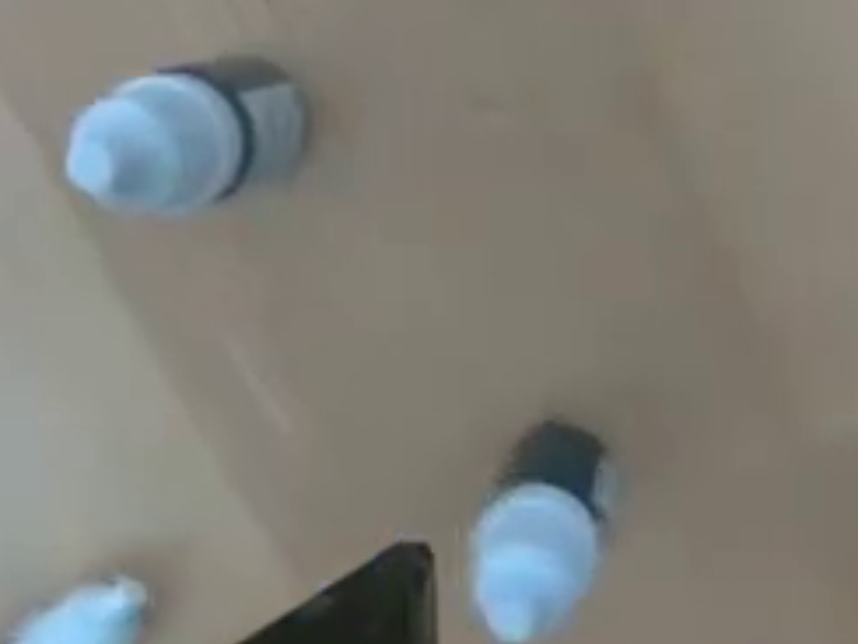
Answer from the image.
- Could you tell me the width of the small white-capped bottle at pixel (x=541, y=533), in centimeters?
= 1.8
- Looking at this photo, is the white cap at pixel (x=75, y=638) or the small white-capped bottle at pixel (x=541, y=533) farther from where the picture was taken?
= white cap
